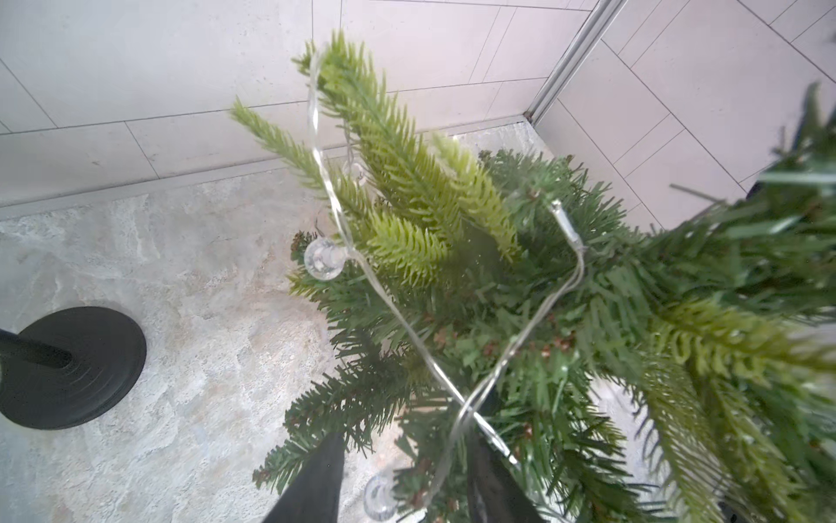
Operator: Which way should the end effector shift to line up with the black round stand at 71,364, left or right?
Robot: left
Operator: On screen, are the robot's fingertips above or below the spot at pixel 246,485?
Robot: above
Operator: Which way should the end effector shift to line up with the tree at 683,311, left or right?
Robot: right
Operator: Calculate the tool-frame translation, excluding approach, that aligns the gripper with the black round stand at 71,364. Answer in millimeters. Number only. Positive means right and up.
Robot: [-327, -112]
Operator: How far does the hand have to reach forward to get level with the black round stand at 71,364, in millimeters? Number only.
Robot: 154
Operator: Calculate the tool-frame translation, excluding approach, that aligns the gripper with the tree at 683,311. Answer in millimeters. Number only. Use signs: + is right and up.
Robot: [89, 36]
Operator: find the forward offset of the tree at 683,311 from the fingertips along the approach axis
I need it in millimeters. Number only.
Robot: 16
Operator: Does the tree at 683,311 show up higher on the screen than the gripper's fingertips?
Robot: yes
